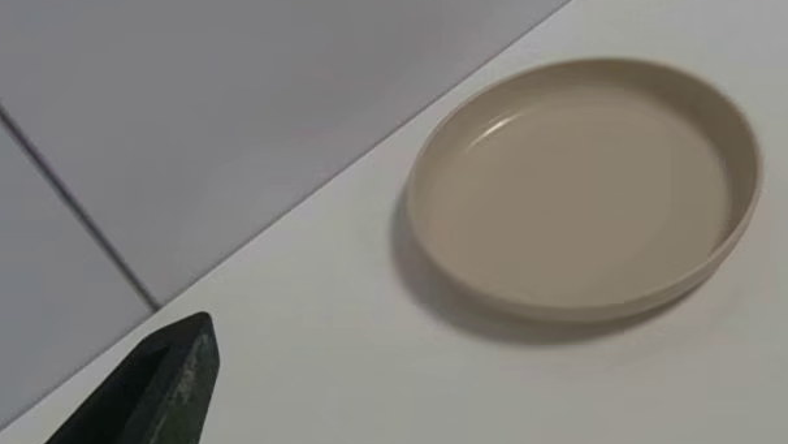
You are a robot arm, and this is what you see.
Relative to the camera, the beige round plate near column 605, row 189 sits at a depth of 530 millimeters.
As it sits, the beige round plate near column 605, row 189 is 21 millimeters tall.
